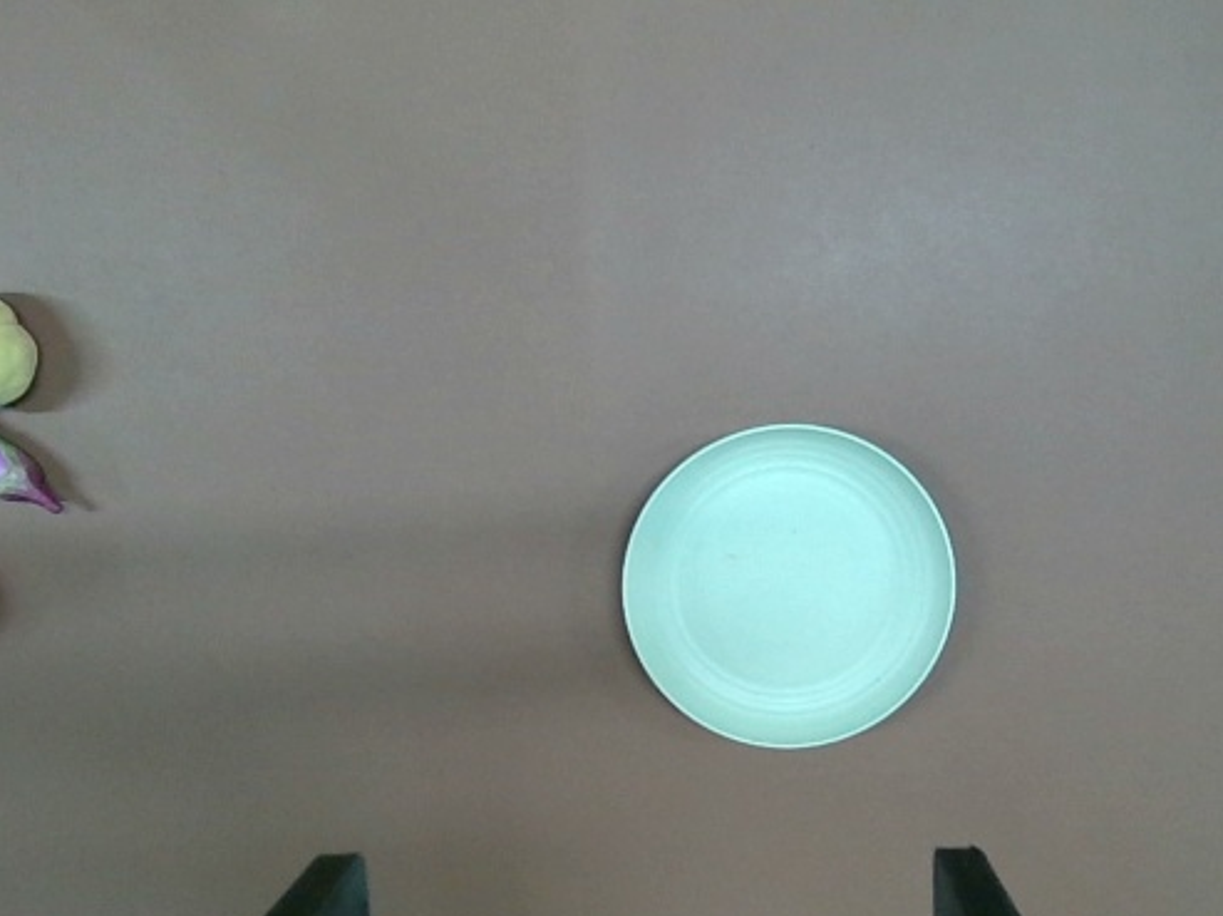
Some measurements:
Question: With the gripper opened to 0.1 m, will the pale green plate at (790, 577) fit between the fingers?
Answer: no

